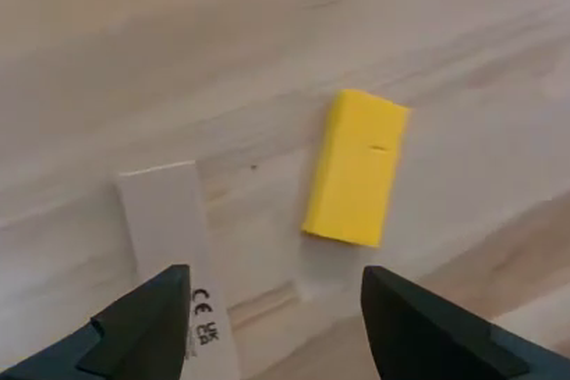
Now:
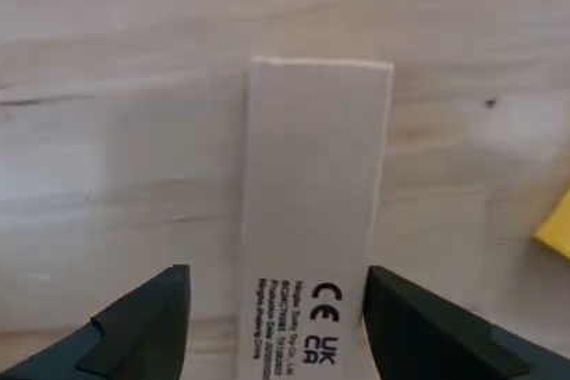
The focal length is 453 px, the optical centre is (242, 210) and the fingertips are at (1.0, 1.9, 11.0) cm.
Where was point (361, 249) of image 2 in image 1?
[212, 264]
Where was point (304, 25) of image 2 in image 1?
[137, 151]
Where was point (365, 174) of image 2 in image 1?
[198, 220]
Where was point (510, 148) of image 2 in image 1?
[273, 187]
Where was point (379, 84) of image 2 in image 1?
[190, 172]
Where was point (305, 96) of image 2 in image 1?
[150, 188]
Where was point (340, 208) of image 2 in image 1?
[190, 243]
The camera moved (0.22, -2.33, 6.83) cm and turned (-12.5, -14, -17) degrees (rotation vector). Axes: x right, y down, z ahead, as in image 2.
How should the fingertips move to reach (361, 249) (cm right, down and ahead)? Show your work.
Same point in image 1: (212, 264)
Lens distortion: small
Without the rotation = (212, 264) rotated by (12.5, 14, 17) degrees = (322, 171)
Shift in y = 171 - 249 = -78 px
Pixels from centre = 171 - 210 = -39 px
Depth = (focal length · move down - pixels from centre · move ahead) / shift = (453 · (-2.33) - (-39) · 6.83) / (-78) = (-1055.49 - (-266.37)) / (-78) = -789.12 / (-78) = 10.1 cm
Right of the camera = (x - centre x) · depth / focal length = (361 - 242) · 10.1 / 453 = 2.7 cm
Down from the camera = (y - centre y) · depth / focal length = (249 - 210) · 10.1 / 453 = 0.9 cm
From the fingertips = (right, down, depth) - fingertips = (2.7, 0.9, 10.1) - (1.0, 1.9, 11.0) = (1.7, -1.0, -0.9) cm
If I closed now, would that point be between the fingertips? maybe
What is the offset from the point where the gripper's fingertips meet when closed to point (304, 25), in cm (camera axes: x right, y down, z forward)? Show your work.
Same point in image 1: (137, 151)
Lens distortion: small, but there's too little parallax to triangulate reliably
Depth ≈ 10.0 cm
Right of the camera = (x - centre x) · depth / focal length = (304 - 242) · 10.0 / 453 = 1.4 cm
Down from the camera = (y - centre y) · depth / focal length = (25 - 210) · 10.0 / 453 = -4.1 cm
From the fingertips = (right, down, depth) - fingertips = (1.4, -4.1, 10.0) - (1.0, 1.9, 11.0) = (0.4, -6.0, -1.0) cm
If I closed now, would that point be between the fingertips? no
